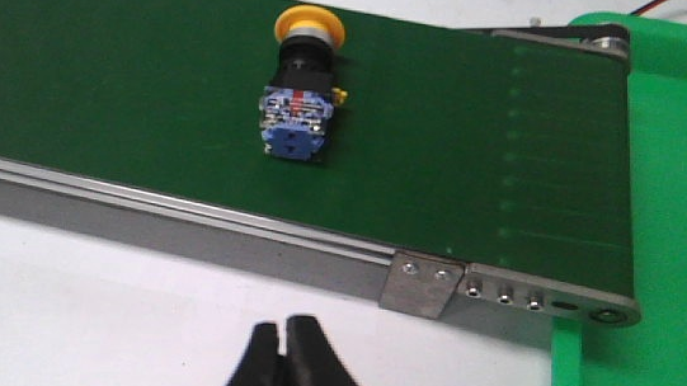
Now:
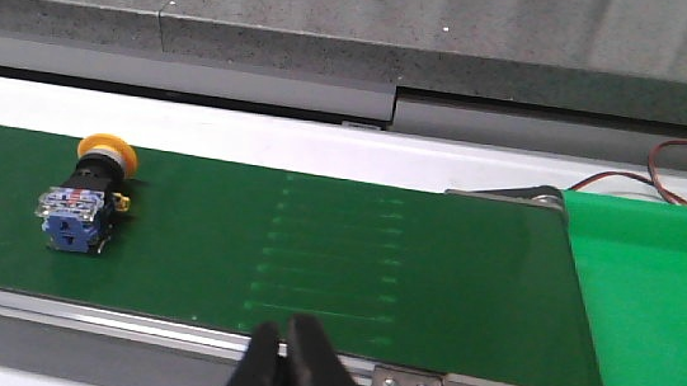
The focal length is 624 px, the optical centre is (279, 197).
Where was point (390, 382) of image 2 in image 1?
[410, 266]
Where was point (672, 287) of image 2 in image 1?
out of view
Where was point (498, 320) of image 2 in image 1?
[533, 200]
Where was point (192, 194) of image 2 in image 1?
[201, 39]
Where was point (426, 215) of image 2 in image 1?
[467, 65]
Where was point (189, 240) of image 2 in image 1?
[200, 100]
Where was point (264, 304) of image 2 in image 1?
[282, 179]
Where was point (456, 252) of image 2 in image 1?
[496, 114]
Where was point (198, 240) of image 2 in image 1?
[209, 100]
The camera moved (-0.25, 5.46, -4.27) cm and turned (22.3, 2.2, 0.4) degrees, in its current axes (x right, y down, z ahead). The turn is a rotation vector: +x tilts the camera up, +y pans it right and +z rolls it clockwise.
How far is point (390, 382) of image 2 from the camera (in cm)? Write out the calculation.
Same point in image 1: (410, 266)
Lens distortion: small
Corrected for the turn = (410, 266) rotated by (-22.3, -2.2, -0.4) degrees = (402, 535)
Disparity in y = 535 - 382 = 153 px
Pixels from centre = 535 - 197 = 338 px
Depth = (focal length * move down - pixels from centre * move ahead) / disparity = (624 * 5.46 - 338 * (-4.27)) / 153 = (3407.04 - (-1443.26)) / 153 = 4850.3 / 153 = 31.7 cm
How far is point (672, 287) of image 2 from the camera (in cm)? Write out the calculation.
Same point in image 1: out of view, so can't triangulate
Depth ≈ 45.7 cm
